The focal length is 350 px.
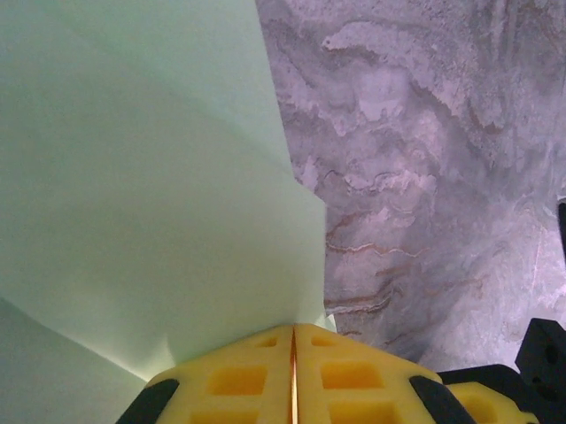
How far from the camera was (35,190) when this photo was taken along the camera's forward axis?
0.053m

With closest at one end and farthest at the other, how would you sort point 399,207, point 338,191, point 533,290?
point 338,191, point 399,207, point 533,290

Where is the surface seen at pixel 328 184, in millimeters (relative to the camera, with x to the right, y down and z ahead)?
(12, -8, 95)

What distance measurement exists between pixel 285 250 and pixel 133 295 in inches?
1.43

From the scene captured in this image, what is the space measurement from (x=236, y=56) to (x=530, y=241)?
23.1 cm

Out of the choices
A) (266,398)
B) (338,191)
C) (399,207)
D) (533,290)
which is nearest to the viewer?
(266,398)

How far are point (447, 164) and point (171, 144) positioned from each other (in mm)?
111

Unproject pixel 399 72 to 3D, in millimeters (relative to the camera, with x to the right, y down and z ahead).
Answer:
(36, -43, 106)

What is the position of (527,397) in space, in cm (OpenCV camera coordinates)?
(7.6, 5.7, 10.6)

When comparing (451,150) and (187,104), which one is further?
(451,150)

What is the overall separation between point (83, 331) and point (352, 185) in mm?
75

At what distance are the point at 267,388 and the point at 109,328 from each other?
31 mm

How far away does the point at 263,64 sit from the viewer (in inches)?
3.00

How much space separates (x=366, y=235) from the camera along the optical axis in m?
0.111

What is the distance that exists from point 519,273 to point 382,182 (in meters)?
0.169

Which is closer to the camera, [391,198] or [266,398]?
[266,398]

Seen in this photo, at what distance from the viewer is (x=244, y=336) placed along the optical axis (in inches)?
3.26

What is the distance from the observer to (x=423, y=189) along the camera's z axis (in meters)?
0.127

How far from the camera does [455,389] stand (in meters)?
0.112

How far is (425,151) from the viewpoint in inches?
4.84

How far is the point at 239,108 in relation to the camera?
73mm

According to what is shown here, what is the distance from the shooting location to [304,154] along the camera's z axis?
0.289ft

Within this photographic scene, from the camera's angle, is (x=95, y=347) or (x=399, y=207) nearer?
(x=95, y=347)
